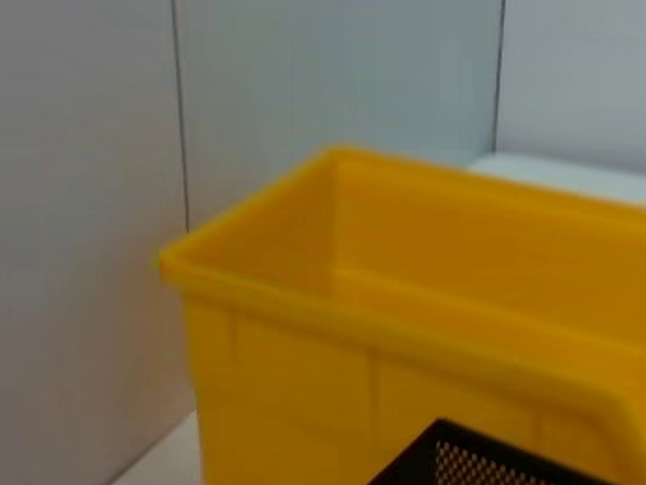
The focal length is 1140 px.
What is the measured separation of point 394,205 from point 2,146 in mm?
198

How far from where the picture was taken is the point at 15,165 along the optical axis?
414 mm

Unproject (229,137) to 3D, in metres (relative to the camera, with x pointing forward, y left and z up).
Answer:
(0.540, 0.044, 0.050)

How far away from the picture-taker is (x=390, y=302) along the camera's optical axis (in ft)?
1.807

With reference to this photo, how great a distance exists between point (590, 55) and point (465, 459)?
0.536 metres

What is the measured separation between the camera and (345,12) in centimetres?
62.2

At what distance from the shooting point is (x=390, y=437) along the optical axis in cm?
42.4

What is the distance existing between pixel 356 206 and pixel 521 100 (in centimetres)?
36.2

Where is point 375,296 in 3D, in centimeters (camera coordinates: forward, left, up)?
(55.4, -2.5, -2.6)

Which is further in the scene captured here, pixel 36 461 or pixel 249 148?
pixel 249 148

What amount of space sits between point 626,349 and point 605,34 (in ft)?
1.262

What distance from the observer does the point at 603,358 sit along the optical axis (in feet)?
1.659

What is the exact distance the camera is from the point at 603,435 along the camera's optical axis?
0.368 m

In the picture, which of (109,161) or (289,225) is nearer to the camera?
(109,161)

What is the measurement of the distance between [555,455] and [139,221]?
0.205 meters

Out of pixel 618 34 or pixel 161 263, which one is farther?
pixel 618 34

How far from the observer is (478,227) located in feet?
1.694

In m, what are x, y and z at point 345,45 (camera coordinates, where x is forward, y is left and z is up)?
(0.630, -0.012, 0.109)

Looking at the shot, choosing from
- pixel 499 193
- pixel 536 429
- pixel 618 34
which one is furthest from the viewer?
pixel 618 34

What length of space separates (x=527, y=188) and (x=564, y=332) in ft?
0.220

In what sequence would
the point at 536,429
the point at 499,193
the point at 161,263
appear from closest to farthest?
the point at 536,429 → the point at 161,263 → the point at 499,193

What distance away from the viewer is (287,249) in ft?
1.692

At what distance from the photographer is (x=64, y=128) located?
1.420ft
